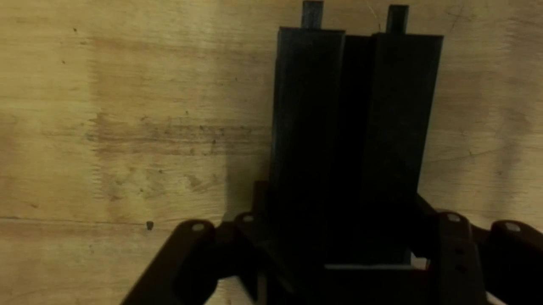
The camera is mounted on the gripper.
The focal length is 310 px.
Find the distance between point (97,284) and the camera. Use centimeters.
21.9 cm
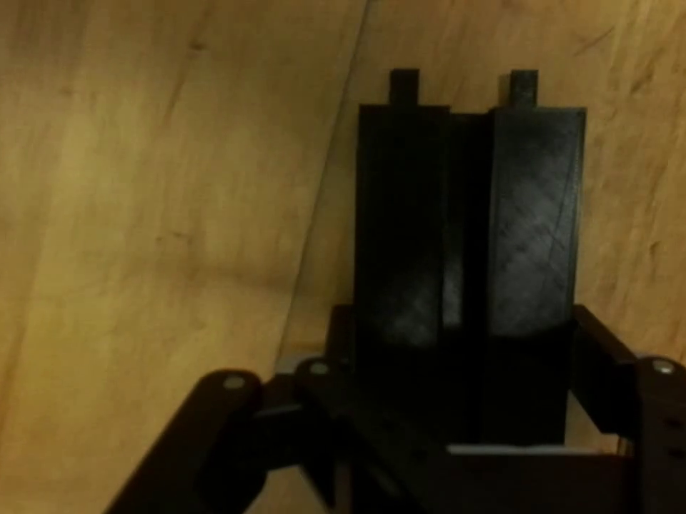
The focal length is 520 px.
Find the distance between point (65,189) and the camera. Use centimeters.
15.8 cm
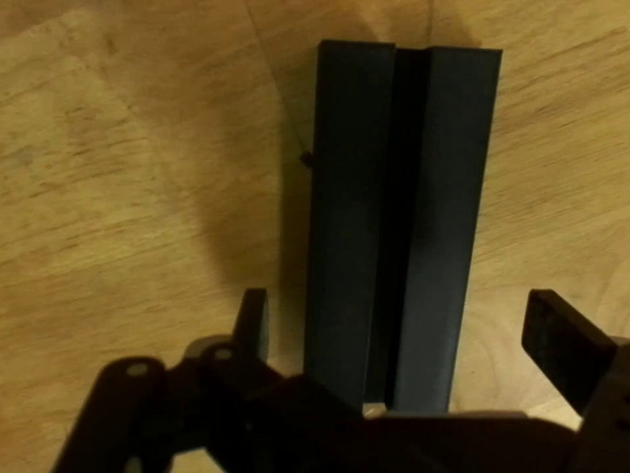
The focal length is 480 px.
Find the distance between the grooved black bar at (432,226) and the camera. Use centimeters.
18.2 cm
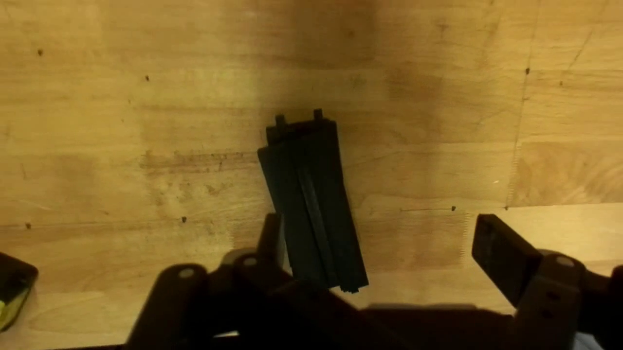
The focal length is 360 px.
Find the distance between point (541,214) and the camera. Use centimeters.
42.4 cm
